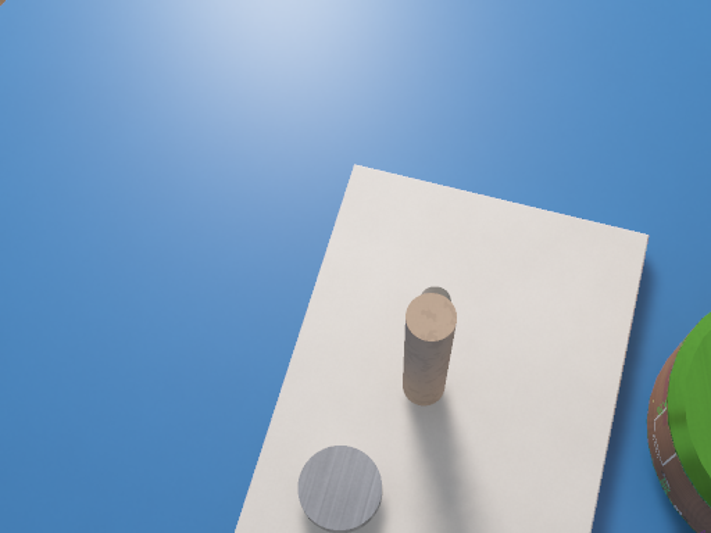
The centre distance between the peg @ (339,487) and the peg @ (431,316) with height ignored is 0.043 m.
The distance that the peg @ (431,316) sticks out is 0.065 m.
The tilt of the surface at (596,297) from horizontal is 0 degrees.
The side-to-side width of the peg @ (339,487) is 0.026 m.
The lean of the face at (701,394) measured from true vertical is 90 degrees.
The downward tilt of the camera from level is 67 degrees.
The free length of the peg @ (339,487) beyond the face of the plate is 0.006 m.
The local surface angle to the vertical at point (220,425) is 90 degrees.
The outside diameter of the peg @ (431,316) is 0.014 m.
